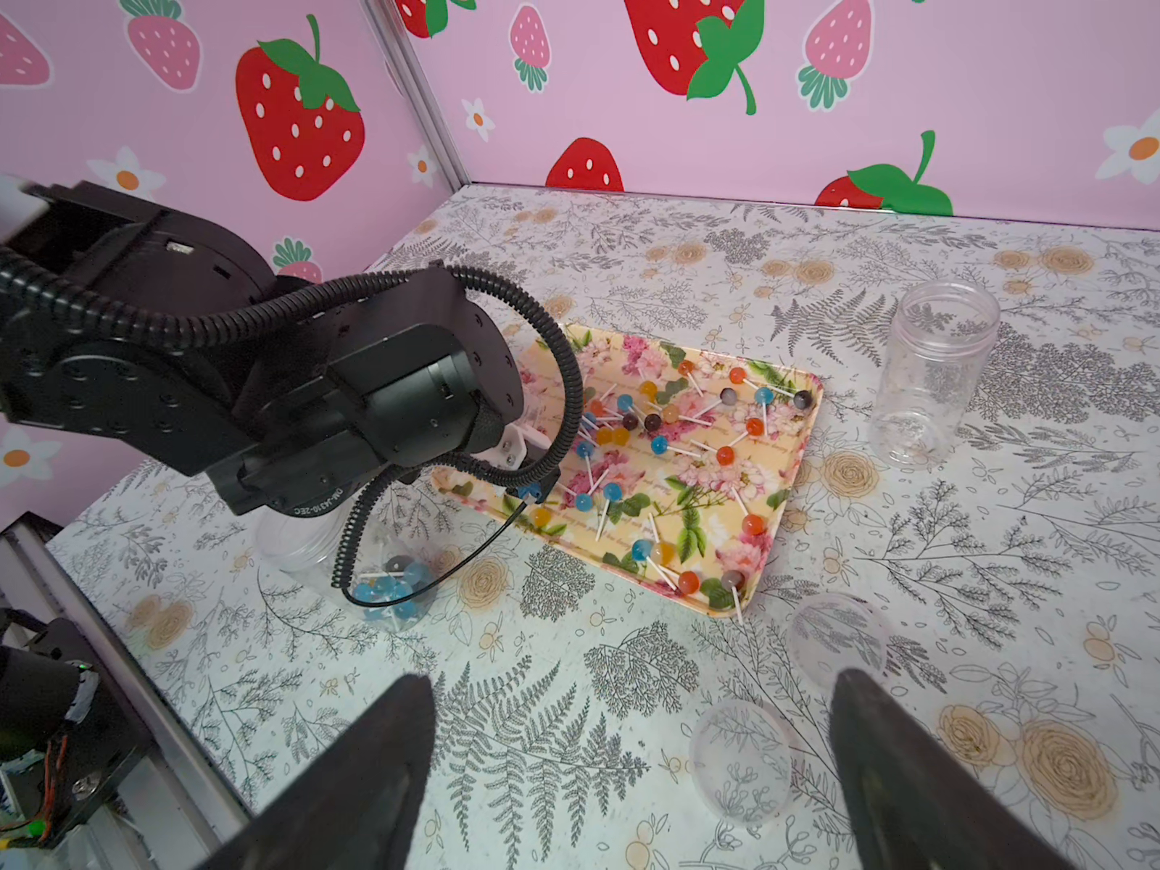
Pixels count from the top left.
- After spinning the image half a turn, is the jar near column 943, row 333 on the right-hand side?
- no
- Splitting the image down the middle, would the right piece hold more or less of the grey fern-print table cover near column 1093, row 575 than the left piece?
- more
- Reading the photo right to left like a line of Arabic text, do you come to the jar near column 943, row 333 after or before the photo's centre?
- before
